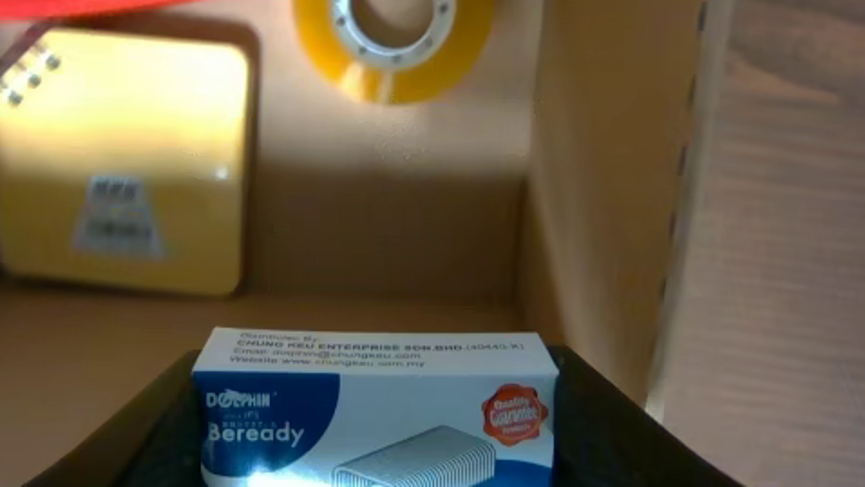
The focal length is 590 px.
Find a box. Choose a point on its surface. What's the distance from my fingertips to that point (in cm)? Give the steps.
Where the fingertips would meet: pixel (367, 395), depth ≈ 9.5 cm
Box: pixel (371, 419), depth ≈ 8.0 cm
Ahead = object depth − fingertip depth = 8.0 − 9.5 = -1.5 cm
Right of the fingertips ≈ 0.1 cm
Down from the fingertips ≈ -0.2 cm
Distance = √(ahead² + right² + down²) = √((-1.5)² + 0.1² + (-0.2)²) = 1.5 cm
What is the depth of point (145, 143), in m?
0.181
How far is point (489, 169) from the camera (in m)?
0.188
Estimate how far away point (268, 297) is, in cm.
19.8
